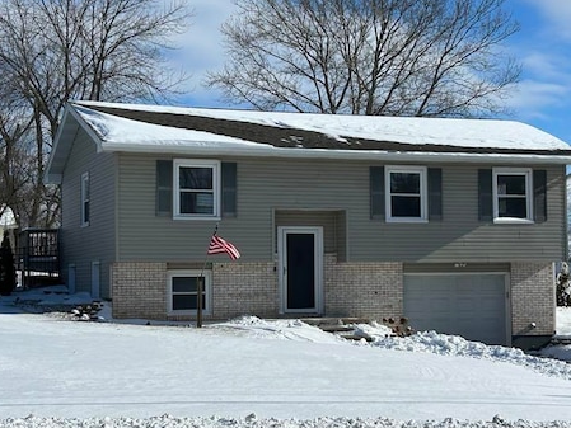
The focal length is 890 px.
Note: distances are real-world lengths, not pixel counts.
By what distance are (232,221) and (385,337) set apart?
14.9 feet

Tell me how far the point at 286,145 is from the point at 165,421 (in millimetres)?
12868

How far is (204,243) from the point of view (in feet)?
68.6

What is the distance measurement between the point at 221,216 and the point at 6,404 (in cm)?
1138

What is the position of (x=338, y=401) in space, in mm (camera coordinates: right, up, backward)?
(649, -2289, -10784)

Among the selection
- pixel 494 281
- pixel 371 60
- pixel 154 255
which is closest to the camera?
pixel 154 255

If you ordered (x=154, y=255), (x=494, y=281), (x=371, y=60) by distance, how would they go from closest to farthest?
(x=154, y=255), (x=494, y=281), (x=371, y=60)

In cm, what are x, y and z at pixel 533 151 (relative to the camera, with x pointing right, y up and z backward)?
(658, 165, -2365)

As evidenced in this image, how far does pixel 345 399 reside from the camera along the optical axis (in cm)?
1096

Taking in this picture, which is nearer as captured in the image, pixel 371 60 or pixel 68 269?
pixel 68 269

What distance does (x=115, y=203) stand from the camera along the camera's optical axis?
2034cm

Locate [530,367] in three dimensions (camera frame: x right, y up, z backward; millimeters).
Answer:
(4303, -2699, -15626)

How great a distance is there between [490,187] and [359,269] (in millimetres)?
4218

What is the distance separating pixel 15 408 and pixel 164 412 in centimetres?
166

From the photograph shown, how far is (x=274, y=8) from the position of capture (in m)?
42.5

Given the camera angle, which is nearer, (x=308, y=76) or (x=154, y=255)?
(x=154, y=255)

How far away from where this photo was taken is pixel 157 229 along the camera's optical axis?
2052 cm

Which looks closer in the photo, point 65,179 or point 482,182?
point 482,182

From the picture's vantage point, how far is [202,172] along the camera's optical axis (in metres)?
21.1

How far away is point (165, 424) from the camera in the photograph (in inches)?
358

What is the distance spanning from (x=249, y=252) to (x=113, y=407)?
11.4 m

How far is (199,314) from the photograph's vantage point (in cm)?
1916

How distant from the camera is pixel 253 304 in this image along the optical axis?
21.5 m
